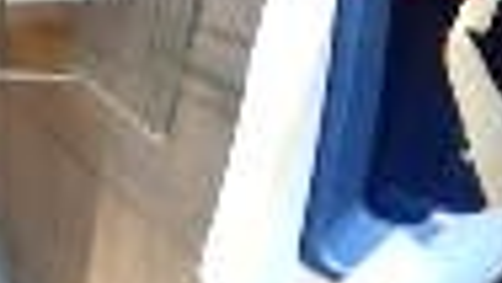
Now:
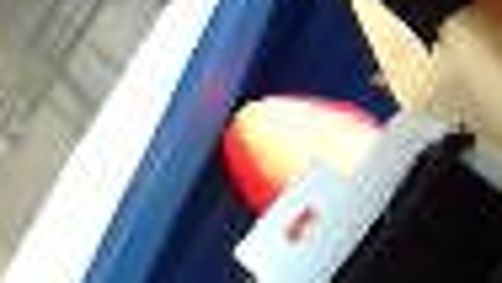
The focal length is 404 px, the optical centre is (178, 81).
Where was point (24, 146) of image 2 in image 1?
[177, 145]
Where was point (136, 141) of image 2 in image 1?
[311, 12]
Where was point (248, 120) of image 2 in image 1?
out of view
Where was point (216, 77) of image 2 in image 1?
out of view
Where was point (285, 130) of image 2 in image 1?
out of view
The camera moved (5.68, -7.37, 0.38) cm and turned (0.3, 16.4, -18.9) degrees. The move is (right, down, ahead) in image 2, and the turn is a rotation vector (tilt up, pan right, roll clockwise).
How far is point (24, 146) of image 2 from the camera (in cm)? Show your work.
In image 1: (177, 145)
Lens distortion: too large to triangulate
Depth ≈ 148.0 cm
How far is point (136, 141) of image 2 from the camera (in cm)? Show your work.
In image 1: (311, 12)
Lens distortion: too large to triangulate
Depth ≈ 30.2 cm
